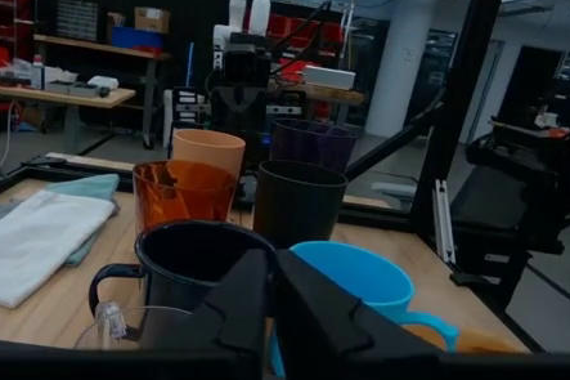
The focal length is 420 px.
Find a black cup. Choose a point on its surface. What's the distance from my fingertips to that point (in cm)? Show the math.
Where the fingertips would meet: at (276, 273), depth ≈ 11.0 cm
Black cup: at (300, 192), depth ≈ 32.8 cm
Ahead = object depth - fingertip depth = 32.8 - 11.0 = 21.8 cm
Right of the fingertips ≈ 3.9 cm
Down from the fingertips ≈ -2.6 cm
Total distance = sqrt(ahead^2 + right^2 + down^2) = sqrt(21.8^2 + 3.9^2 + (-2.6)^2) = 22.3 cm
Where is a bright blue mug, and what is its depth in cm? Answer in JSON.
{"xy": [359, 269], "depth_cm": 29.7}
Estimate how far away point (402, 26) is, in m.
5.221
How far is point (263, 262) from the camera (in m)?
0.095
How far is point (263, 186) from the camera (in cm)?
34.8
